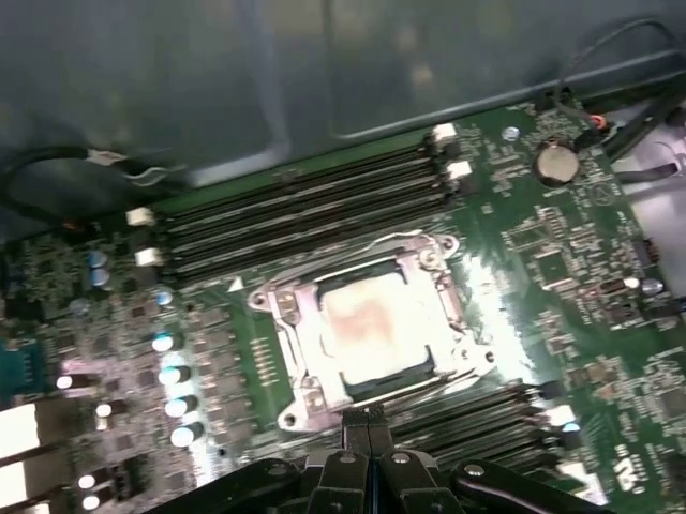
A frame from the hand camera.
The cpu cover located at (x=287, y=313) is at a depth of 194mm.
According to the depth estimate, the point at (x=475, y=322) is 198mm from the camera.
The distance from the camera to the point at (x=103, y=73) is 133mm.
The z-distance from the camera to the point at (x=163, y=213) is 203mm.
